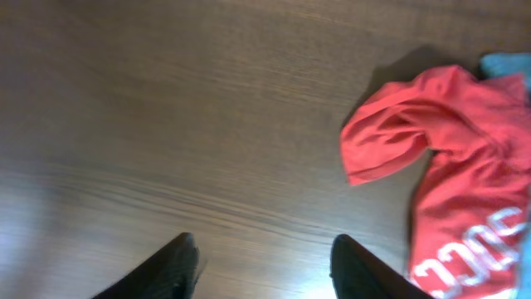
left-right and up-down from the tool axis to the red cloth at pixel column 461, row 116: Right: 228 millimeters, then down: 23 millimeters.
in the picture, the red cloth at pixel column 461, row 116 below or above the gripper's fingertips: Above.
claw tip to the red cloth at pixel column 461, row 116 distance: 323 millimeters.
